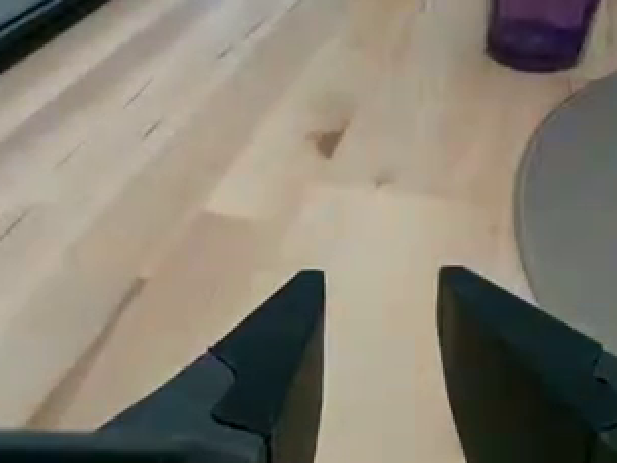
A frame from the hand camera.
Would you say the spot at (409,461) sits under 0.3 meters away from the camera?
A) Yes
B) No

A

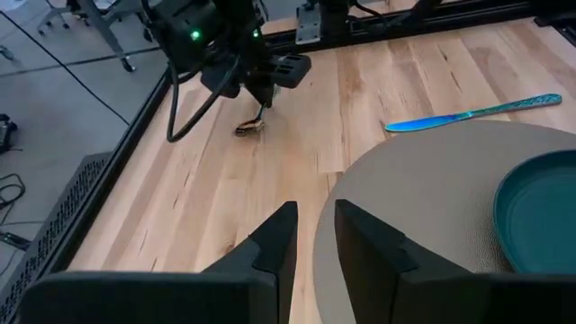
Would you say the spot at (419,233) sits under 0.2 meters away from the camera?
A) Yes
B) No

B

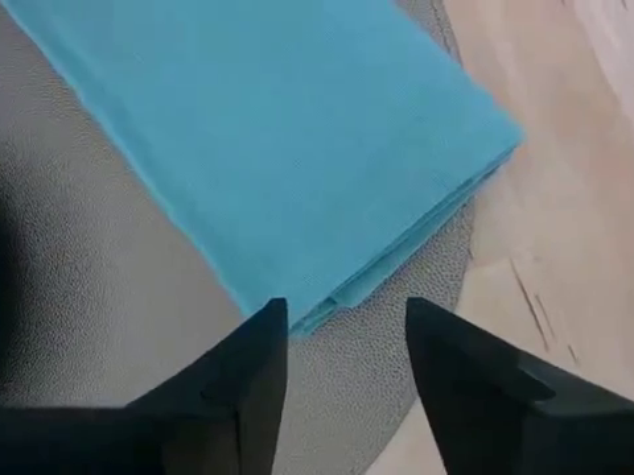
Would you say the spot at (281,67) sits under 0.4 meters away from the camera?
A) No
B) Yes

B

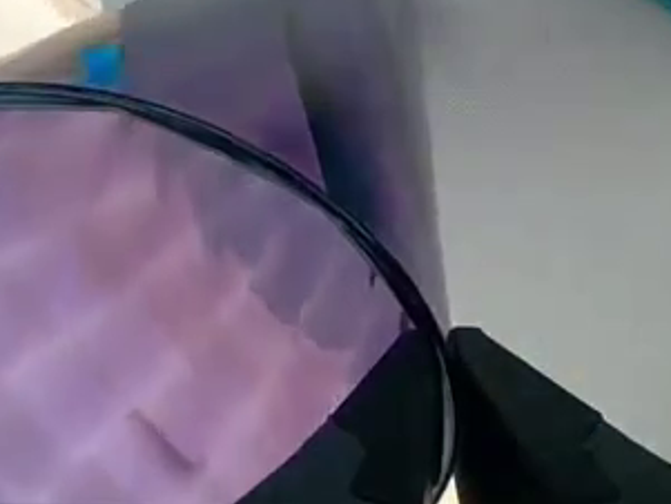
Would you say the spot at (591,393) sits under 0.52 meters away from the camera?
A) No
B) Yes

B

